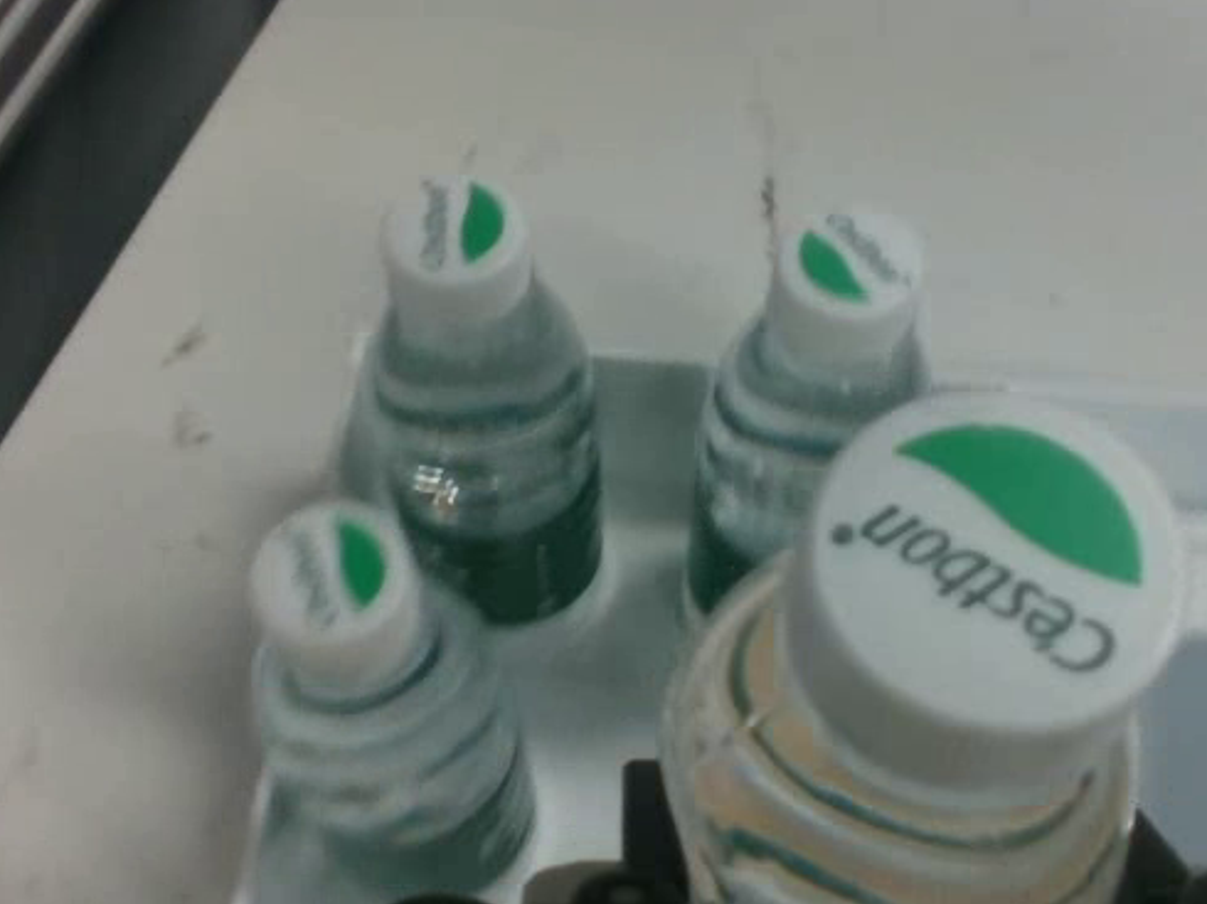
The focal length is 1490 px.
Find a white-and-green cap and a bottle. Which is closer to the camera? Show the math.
White-and-green cap: at (986, 580), depth ≈ 12.1 cm
Bottle: at (831, 353), depth ≈ 32.3 cm
Comparison: 12.1 < 32.3
Closer: white-and-green cap
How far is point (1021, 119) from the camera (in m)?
0.568
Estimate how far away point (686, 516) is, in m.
0.494
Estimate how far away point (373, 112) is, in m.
0.577
